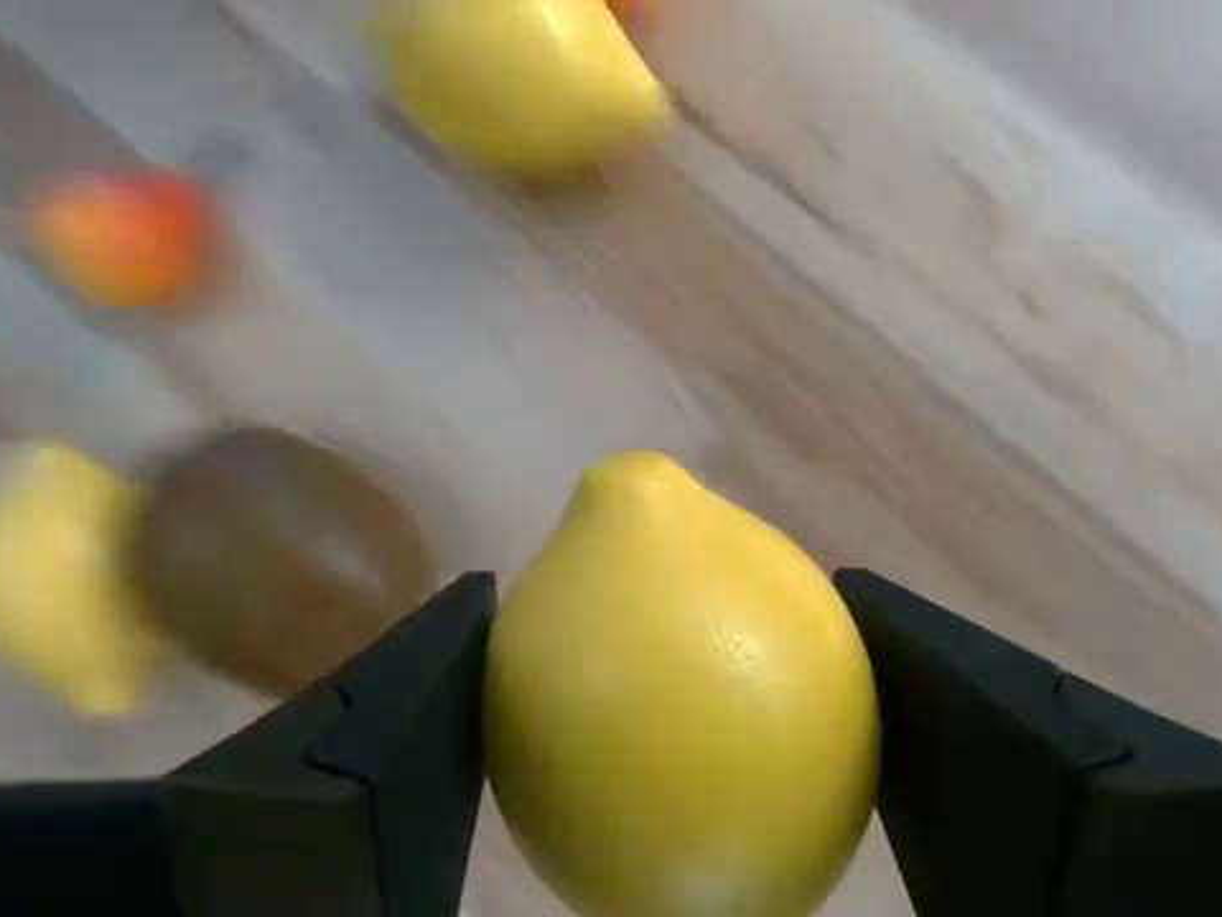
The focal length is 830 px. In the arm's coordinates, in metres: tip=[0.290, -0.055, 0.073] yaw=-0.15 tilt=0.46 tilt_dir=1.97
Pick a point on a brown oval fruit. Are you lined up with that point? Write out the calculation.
Brown oval fruit: pixel (281, 559)
Spot straight below the gripper: (680, 601)
Error right in the image ≈ -0.082 m
Error up in the image ≈ 0.001 m
Image right, in the arm's axes = (cos(yaw), sin(yaw)) = (cos(-0.15), sin(-0.15)) = (0.989, -0.149)
Image up, in the arm's axes = (-sin(yaw), cos(yaw)) = (0.149, 0.989)
Move = error right × image right + error up × image up = -0.082 × (0.989, -0.149) + 0.001 × (0.149, 0.989) = (-0.081, 0.013) m
Target = tip + move = (0.290, -0.055) + (-0.081, 0.013) = (0.209, -0.042) m
Length of the move = √((-0.081)² + 0.013²) = 0.082 m
Lined up (within 0.02 m)? 0.082 ≥ 0.02, so no
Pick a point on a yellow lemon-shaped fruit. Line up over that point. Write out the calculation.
Yellow lemon-shaped fruit: pixel (681, 696)
Spot straight below the gripper: (680, 601)
Error right in the image ≈ 0.006 m
Error up in the image ≈ -0.004 m
Image right, in the arm's axes = (cos(yaw), sin(yaw)) = (cos(-0.15), sin(-0.15)) = (0.989, -0.149)
Image up, in the arm's axes = (-sin(yaw), cos(yaw)) = (0.149, 0.989)
Move = error right × image right + error up × image up = 0.006 × (0.989, -0.149) + (-0.004) × (0.149, 0.989) = (0.005, -0.005) m
Target = tip + move = (0.290, -0.055) + (0.005, -0.005) = (0.295, -0.060) m
Length of the move = √(0.005² + (-0.005)²) = 0.007 m
Already lined up (within 0.02 m)? 0.007 < 0.02, so yes
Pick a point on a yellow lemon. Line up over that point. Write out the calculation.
Yellow lemon: pixel (49, 607)
Spot straight below the gripper: (680, 601)
Error right in the image ≈ -0.138 m
Error up in the image ≈ -0.011 m
Image right, in the arm's axes = (cos(yaw), sin(yaw)) = (cos(-0.15), sin(-0.15)) = (0.989, -0.149)
Image up, in the arm's axes = (-sin(yaw), cos(yaw)) = (0.149, 0.989)
Move = error right × image right + error up × image up = -0.138 × (0.989, -0.149) + (-0.011) × (0.149, 0.989) = (-0.138, 0.010) m
Target = tip + move = (0.290, -0.055) + (-0.138, 0.010) = (0.152, -0.045) m
Length of the move = √((-0.138)² + 0.010²) = 0.138 m
Already lined up (within 0.02 m)? 0.138 ≥ 0.02, so no
